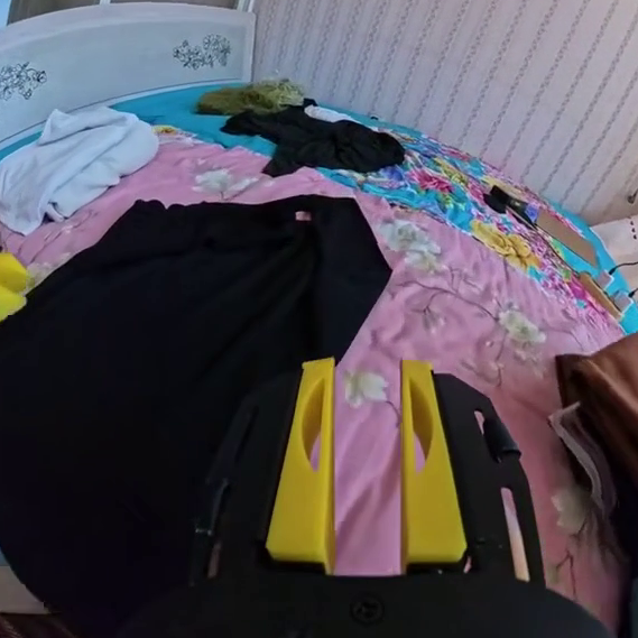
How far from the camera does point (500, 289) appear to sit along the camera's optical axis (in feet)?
1.829

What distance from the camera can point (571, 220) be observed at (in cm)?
115.9

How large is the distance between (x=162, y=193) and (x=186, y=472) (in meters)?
0.543

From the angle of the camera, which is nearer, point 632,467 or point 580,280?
point 632,467

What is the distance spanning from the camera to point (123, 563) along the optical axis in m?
0.187

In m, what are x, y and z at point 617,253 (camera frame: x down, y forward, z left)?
(-0.392, 1.101, -1.464)

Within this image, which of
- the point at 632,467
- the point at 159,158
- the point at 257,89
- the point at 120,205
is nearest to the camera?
the point at 632,467

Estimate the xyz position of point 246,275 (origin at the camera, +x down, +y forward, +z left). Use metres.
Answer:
(-0.062, 0.441, 0.103)

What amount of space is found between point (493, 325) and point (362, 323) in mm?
247

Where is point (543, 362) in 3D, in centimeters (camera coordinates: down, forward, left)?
(6.6, 44.2, -38.1)

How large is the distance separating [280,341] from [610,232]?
5.740 ft

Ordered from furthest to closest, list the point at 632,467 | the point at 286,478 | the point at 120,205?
1. the point at 120,205
2. the point at 632,467
3. the point at 286,478

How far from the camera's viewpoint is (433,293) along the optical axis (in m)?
0.501

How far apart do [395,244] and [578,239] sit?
101.2cm

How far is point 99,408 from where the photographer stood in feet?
0.910

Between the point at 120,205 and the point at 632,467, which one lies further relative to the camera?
the point at 120,205

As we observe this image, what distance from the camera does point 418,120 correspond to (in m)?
1.433

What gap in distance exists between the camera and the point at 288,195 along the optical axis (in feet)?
2.056

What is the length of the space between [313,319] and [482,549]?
34.9 cm

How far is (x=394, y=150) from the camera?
0.970 meters

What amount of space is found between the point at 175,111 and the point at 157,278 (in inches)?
42.12

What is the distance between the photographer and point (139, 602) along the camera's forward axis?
0.168 meters

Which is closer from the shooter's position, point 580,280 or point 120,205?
point 120,205
